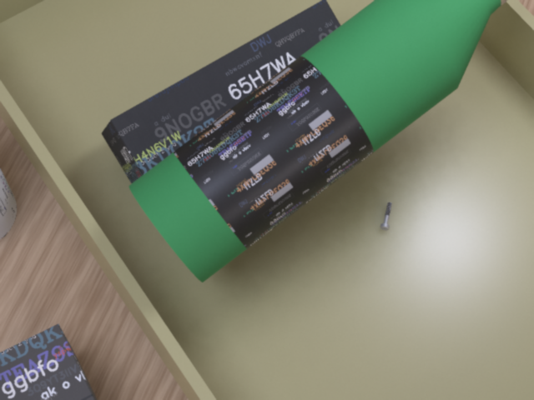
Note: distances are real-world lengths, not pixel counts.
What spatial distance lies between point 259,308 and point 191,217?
138 mm

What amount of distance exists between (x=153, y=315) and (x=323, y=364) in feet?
0.473

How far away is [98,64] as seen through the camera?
891 millimetres

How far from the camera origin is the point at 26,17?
0.912m

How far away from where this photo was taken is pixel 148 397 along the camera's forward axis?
76.5cm

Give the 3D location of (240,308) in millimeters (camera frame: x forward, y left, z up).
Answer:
(793, 21, -86)

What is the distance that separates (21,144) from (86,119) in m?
0.061

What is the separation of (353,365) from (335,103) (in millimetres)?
212

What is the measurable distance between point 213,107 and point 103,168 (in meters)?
0.125

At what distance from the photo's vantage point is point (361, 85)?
2.266 ft

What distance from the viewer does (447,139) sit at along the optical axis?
0.861 meters

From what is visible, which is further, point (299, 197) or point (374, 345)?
point (374, 345)

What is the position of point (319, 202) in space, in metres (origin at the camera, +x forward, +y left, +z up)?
(0.834, -0.043, -0.002)

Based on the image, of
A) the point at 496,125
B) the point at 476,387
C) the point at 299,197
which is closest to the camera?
the point at 299,197

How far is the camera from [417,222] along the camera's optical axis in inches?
32.55

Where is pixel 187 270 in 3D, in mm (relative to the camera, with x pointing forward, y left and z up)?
(807, 64, -56)

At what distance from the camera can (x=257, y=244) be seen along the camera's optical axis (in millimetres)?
817

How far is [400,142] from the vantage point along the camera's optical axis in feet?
2.818

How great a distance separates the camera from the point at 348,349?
2.557ft

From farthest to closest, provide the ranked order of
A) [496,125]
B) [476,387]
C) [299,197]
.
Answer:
[496,125]
[476,387]
[299,197]

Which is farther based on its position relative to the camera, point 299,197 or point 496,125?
point 496,125

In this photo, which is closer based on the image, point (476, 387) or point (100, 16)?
point (476, 387)

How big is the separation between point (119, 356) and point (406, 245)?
0.245 meters
